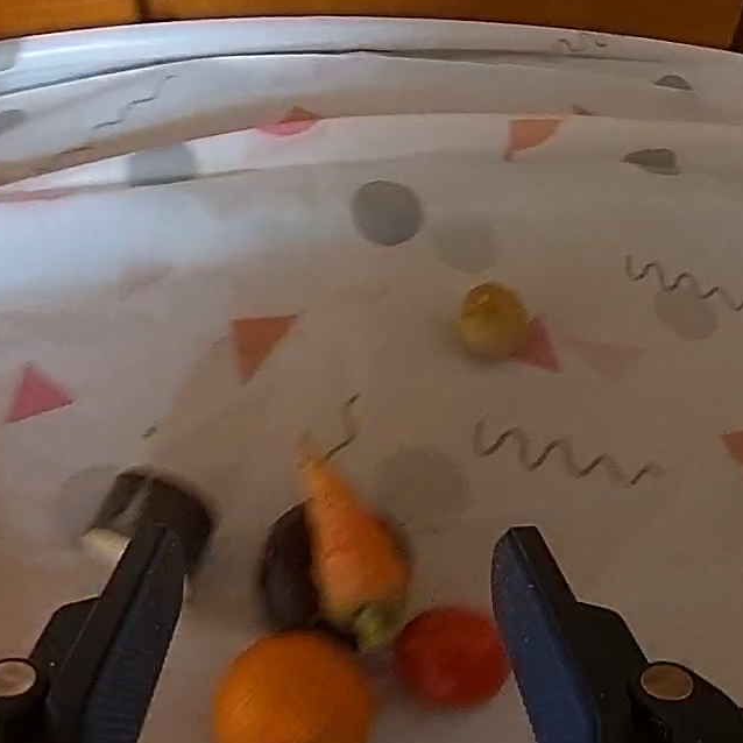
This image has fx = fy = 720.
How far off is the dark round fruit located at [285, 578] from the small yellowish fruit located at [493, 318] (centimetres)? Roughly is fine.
12 cm
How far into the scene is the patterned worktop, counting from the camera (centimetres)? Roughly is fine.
21 cm
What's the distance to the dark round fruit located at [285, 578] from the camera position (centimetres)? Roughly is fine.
18 cm
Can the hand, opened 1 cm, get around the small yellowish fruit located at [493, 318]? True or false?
false
